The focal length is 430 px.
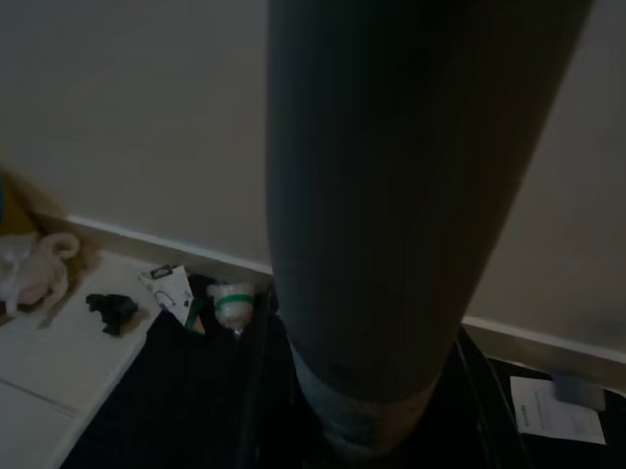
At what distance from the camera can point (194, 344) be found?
0.86 m

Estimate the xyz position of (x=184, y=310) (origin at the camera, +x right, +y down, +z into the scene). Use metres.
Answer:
(-0.256, 0.151, 0.855)

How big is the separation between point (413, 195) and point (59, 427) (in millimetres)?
968

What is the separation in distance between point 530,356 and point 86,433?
0.80 m

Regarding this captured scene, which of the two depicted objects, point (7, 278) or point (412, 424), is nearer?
point (412, 424)

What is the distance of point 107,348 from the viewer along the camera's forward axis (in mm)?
881

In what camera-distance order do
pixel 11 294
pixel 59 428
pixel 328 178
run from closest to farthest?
pixel 328 178 → pixel 59 428 → pixel 11 294

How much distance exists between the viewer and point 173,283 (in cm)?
92.7

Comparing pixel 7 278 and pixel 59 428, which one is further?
pixel 7 278

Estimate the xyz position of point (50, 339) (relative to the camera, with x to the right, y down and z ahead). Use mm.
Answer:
(-559, 224, 916)

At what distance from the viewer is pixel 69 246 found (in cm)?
102.2

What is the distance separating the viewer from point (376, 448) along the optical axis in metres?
0.07

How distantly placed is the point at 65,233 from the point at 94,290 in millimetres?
167

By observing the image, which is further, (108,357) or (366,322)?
(108,357)

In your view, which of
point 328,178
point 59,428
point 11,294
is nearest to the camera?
point 328,178

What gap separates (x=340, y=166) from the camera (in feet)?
0.16

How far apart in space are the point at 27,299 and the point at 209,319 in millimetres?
419

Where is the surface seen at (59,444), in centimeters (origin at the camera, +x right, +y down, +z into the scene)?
(-45.9, 38.0, 77.7)

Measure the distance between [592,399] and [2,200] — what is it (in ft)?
4.03

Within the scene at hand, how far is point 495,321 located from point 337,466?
2.343ft

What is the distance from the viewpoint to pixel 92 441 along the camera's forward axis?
2.494 ft

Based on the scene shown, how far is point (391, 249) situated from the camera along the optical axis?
2.02 inches

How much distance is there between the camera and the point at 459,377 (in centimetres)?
6.6
